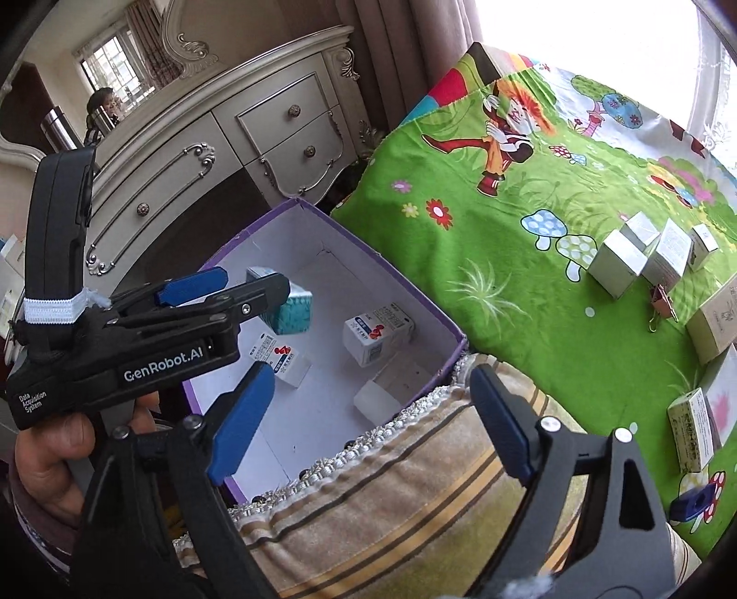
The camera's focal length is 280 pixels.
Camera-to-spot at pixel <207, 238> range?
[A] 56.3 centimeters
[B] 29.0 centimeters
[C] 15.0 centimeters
A
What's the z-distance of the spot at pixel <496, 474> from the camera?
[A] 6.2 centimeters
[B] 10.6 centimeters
B
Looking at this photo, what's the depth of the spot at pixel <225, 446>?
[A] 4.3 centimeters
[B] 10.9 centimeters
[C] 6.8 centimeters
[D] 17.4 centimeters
C
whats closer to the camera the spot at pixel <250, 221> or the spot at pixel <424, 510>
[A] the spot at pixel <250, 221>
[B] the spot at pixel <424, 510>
B
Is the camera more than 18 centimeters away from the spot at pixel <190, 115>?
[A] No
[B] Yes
B
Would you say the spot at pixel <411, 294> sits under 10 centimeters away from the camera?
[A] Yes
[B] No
B
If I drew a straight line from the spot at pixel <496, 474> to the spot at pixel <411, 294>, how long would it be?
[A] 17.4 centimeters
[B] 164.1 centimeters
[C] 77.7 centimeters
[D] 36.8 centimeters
A
